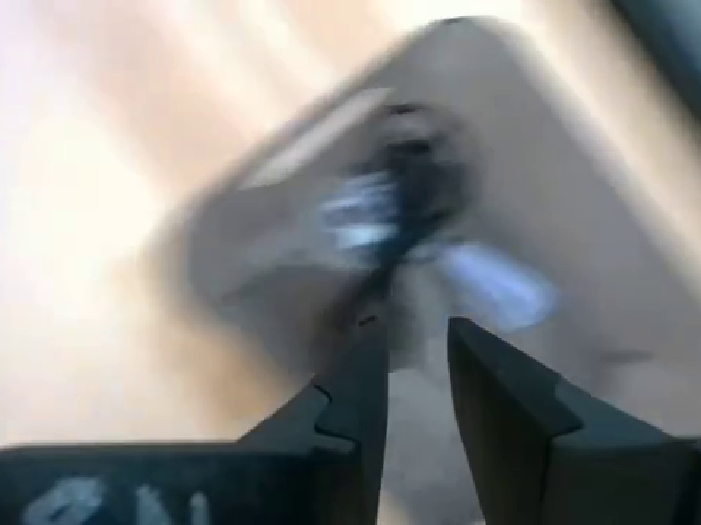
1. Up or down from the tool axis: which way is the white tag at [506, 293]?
down
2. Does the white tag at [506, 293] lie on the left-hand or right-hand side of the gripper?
right
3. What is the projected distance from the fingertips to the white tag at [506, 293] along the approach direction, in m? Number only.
0.118
